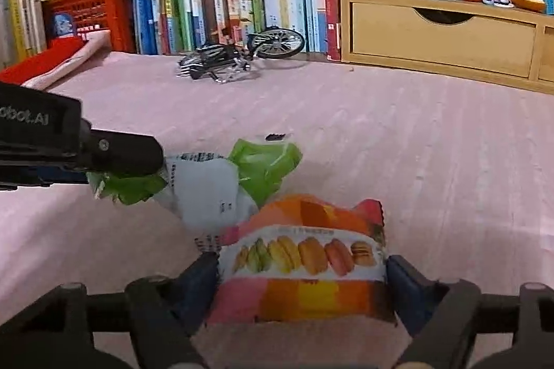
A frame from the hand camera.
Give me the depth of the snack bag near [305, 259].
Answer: 11.8 centimetres
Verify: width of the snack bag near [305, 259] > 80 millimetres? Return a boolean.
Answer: False
